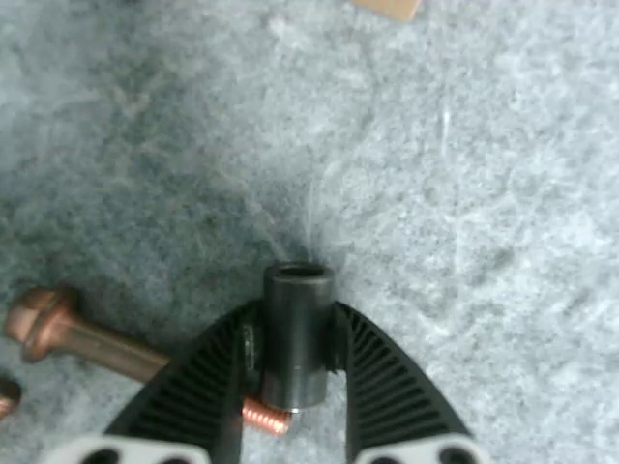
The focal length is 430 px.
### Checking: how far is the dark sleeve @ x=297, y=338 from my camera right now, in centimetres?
I'd estimate 10.3 cm.

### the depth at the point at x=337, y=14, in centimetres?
12.2 cm or so.

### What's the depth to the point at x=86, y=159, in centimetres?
It's 11.8 cm away.

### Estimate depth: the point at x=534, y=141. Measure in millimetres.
The depth is 124 mm.

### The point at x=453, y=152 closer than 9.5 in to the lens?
yes

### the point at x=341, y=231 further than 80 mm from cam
yes

